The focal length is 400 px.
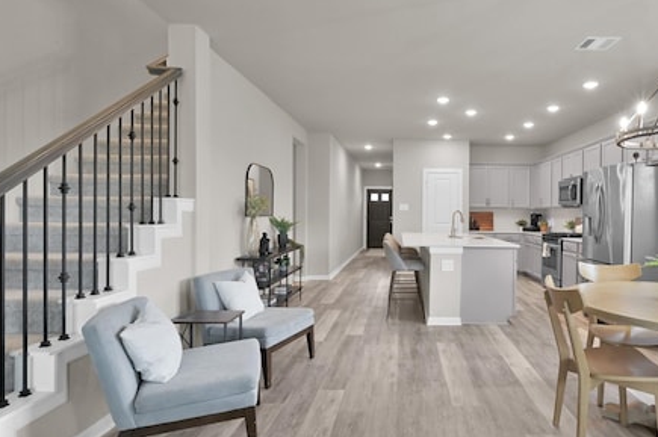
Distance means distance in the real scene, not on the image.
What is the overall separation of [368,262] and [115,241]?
24.1ft

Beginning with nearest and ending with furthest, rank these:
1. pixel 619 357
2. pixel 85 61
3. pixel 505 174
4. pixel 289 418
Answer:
pixel 619 357 → pixel 289 418 → pixel 85 61 → pixel 505 174

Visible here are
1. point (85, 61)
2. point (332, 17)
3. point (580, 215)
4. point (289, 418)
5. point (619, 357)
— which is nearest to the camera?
point (619, 357)

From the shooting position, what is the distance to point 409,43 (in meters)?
3.45

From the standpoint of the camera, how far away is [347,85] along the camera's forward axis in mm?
4774

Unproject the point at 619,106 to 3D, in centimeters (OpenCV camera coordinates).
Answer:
(395, -152, 493)

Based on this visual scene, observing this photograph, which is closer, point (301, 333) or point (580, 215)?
point (301, 333)

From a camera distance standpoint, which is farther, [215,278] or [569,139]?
[569,139]

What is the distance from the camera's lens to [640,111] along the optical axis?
225cm

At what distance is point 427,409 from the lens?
2.55 m

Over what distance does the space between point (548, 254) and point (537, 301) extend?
1211mm

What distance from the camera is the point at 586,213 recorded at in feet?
16.2

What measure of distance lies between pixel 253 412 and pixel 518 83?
13.9ft

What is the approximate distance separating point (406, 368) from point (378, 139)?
5596mm

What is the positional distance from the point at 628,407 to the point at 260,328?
248cm

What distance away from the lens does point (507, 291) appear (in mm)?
4349

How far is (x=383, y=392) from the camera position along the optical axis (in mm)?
2833

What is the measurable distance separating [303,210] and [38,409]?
18.0 feet

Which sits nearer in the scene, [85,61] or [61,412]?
[61,412]

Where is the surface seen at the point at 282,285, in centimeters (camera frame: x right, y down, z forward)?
(-59, 92, 571)

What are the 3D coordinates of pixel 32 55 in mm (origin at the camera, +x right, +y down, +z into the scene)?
(-2209, -1245, 3449)

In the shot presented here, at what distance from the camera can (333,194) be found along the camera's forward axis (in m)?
7.84

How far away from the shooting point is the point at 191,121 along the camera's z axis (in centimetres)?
345
